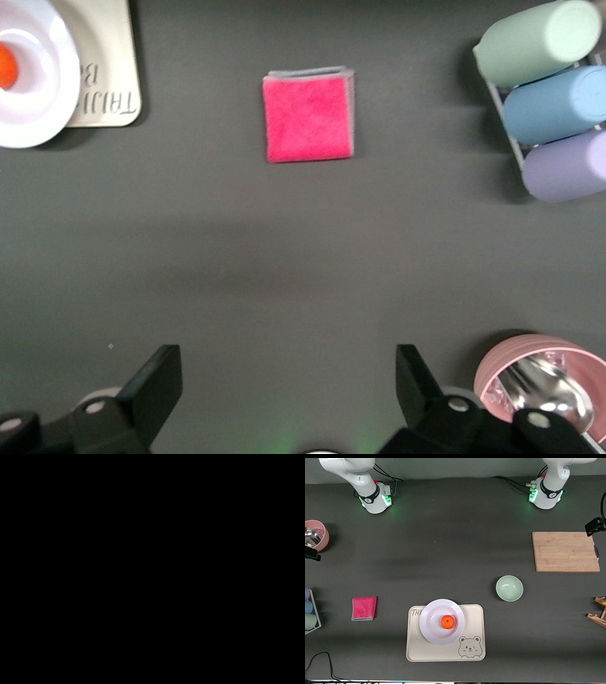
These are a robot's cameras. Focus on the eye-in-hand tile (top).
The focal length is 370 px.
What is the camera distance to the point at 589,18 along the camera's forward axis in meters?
0.333

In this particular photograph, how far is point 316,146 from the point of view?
504 millimetres

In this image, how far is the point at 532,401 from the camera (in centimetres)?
53.5

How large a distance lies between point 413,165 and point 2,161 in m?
0.628

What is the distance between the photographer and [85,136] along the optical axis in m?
0.542

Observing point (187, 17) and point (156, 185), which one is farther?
point (156, 185)

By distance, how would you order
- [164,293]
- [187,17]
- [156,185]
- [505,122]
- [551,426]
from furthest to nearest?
[164,293]
[156,185]
[187,17]
[505,122]
[551,426]

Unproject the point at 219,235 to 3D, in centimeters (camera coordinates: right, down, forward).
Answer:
(-13.3, 1.1, 56.9)

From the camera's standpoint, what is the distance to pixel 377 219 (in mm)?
546

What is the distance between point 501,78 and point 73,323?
0.744 m

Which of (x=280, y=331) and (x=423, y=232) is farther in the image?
(x=280, y=331)

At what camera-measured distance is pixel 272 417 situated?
651mm

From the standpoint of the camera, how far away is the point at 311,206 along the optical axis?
0.547 m

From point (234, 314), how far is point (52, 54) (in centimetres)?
46.4

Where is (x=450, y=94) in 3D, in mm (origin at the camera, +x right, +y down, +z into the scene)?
(196, -182, 492)

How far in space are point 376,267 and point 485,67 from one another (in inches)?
11.93

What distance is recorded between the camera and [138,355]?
2.092 feet

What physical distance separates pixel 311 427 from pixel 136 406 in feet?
2.017

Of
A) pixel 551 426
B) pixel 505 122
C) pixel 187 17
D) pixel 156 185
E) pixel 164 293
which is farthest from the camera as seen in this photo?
pixel 164 293

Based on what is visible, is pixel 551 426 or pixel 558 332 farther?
pixel 558 332

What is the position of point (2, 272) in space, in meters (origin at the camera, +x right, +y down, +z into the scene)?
(-0.514, 0.076, 0.615)

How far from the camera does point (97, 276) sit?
603mm

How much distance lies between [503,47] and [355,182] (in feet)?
0.778
